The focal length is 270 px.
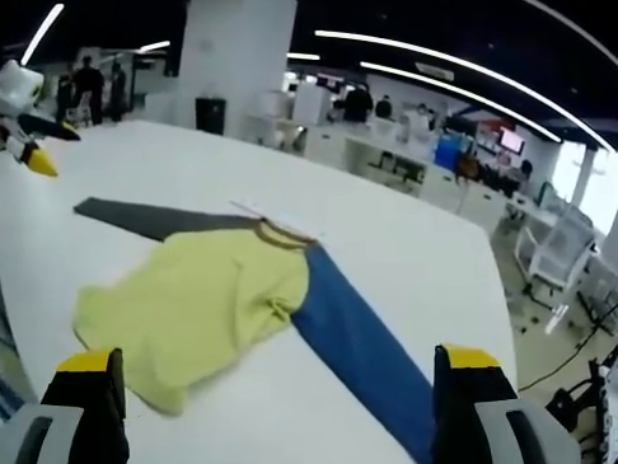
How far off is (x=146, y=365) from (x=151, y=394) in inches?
1.51

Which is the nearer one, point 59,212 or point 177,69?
point 59,212

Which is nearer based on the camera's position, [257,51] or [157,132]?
[157,132]

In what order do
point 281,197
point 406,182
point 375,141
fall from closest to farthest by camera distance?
point 281,197, point 375,141, point 406,182

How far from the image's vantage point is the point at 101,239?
40.9cm

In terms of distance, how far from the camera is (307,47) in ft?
16.901

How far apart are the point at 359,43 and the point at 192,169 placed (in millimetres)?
5960

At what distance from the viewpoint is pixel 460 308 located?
0.461 metres

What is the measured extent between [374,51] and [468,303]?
6.189 metres

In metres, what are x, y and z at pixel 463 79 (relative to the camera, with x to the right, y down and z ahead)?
(3.507, -3.303, 4.525)

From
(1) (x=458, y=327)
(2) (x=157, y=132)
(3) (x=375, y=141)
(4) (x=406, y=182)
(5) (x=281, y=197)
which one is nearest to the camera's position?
(1) (x=458, y=327)

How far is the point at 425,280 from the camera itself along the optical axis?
526 mm

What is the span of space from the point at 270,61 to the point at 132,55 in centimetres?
380.0

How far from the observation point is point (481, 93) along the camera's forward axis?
4.495 metres

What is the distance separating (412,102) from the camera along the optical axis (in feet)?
17.276

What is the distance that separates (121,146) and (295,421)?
1.266 m

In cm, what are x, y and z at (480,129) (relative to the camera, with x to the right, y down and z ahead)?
(369.0, -214.6, 458.6)

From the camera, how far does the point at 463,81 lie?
4567mm

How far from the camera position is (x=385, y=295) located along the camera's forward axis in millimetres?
457

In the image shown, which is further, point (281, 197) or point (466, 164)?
point (466, 164)

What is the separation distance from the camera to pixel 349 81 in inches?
183.60

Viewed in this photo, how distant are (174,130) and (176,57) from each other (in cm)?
249.2

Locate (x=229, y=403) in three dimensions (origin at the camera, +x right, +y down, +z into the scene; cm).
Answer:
(-7.9, 18.3, 23.6)
